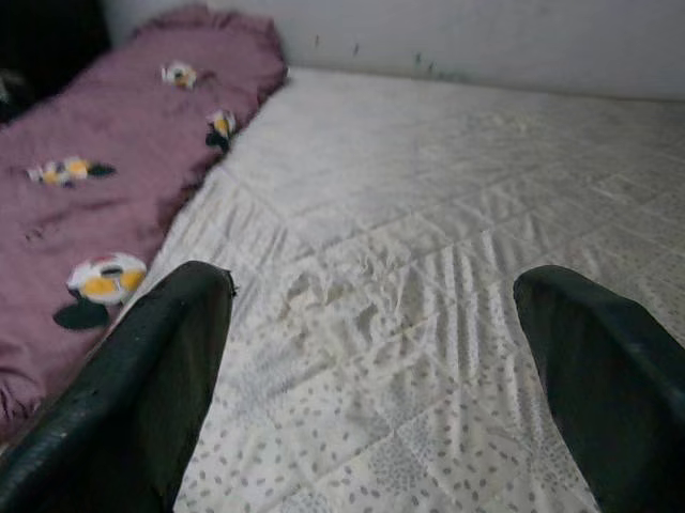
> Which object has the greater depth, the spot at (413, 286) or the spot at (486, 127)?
the spot at (486, 127)
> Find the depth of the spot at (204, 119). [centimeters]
93.4 cm
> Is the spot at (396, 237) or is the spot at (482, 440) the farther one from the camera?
the spot at (396, 237)
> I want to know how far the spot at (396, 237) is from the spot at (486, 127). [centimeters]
52.2 cm
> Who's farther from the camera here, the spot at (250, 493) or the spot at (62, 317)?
the spot at (62, 317)
